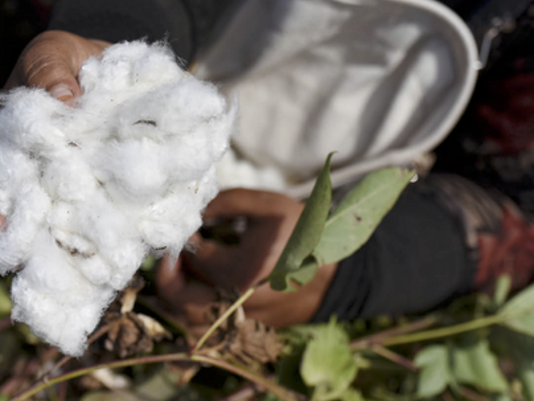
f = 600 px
The plant stem seen at (443,331) lies at roughly 35.4 centimetres from the camera.
